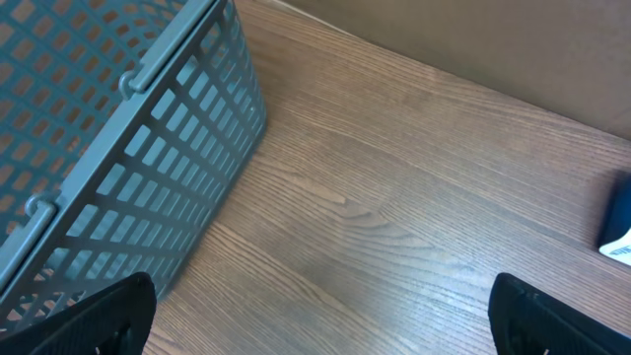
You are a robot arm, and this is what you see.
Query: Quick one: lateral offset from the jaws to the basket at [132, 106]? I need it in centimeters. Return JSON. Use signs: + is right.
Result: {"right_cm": -12.7}
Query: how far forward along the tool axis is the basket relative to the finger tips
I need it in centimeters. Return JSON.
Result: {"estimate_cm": 14.8}
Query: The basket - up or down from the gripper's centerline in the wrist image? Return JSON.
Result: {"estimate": "up"}
